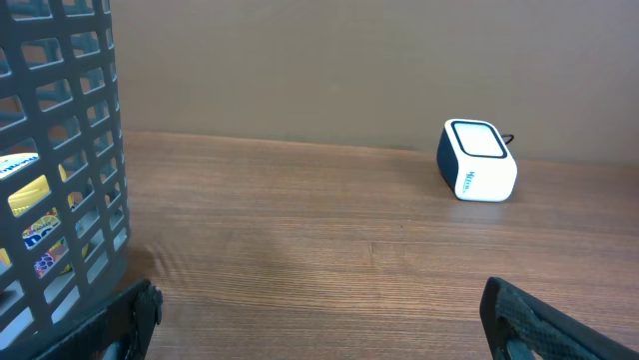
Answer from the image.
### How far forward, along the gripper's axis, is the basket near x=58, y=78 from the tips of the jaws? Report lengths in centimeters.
10.6 cm

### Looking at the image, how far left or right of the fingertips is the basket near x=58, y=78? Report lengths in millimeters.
139 mm left

